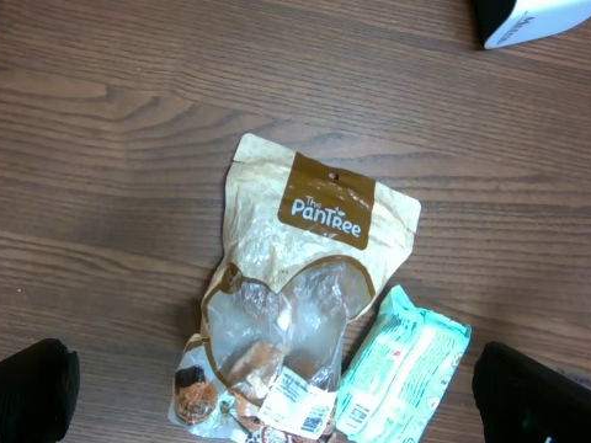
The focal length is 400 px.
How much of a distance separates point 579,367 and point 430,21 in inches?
12.65

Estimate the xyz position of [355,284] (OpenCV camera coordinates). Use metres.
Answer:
(0.043, 0.046, 0.294)

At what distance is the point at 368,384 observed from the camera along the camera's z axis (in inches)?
12.13

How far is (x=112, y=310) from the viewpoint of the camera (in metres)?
0.30

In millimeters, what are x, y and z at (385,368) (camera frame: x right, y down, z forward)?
(68, 112, 310)

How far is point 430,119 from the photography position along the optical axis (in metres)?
0.34

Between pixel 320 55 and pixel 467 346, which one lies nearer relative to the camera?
pixel 320 55

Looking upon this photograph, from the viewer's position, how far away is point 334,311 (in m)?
0.29

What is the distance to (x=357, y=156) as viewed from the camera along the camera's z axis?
0.33 m

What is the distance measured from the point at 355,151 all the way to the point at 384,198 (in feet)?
0.14

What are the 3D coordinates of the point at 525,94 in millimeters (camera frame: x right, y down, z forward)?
(193, -107, 350)

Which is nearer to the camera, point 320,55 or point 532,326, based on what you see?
point 320,55

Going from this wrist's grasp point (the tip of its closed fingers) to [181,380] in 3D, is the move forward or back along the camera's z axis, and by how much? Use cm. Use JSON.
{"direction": "forward", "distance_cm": 17.9}

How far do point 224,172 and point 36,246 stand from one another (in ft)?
0.50

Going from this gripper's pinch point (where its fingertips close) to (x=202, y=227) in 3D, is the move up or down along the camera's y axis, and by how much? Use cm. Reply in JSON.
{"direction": "up", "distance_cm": 3.0}

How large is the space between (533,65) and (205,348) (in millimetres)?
354

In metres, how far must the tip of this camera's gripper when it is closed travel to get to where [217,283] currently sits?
0.20

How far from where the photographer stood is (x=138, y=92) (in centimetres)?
29.8

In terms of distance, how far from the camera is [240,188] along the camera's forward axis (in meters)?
0.29

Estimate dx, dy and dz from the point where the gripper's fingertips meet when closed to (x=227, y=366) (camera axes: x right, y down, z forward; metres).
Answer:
(-0.041, 0.071, 0.192)

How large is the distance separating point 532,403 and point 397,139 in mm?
276

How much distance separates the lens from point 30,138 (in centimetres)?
28.5

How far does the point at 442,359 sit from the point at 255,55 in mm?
275

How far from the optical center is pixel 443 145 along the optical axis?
33.9 centimetres

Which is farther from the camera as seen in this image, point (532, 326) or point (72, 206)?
point (532, 326)
